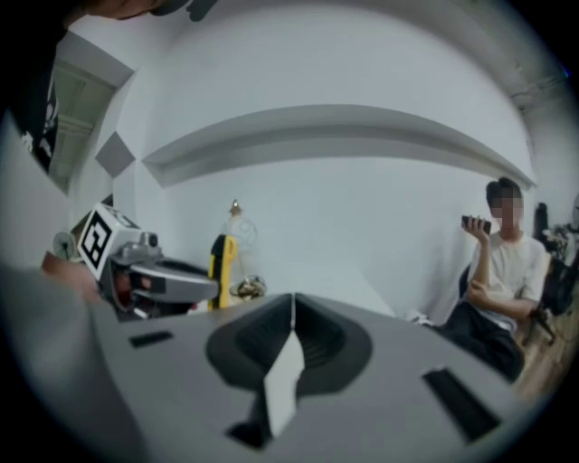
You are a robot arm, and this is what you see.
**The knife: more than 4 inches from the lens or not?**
Yes

